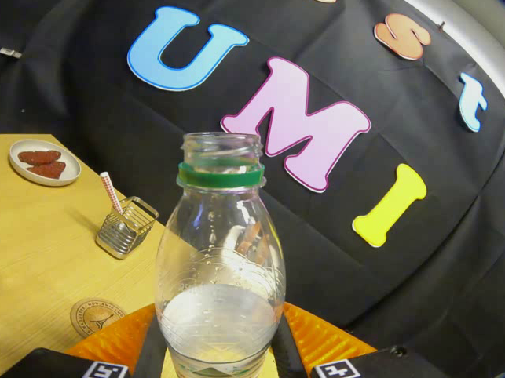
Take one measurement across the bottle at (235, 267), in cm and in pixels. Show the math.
Physical span ≈ 5.4 cm
Edges: (155, 266), (284, 268)
Apparent span = sqrt((284 - 155)^2 + (268 - 266)^2) = 129 px
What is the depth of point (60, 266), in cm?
36.7
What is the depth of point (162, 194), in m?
0.735
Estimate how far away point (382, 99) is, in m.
0.611
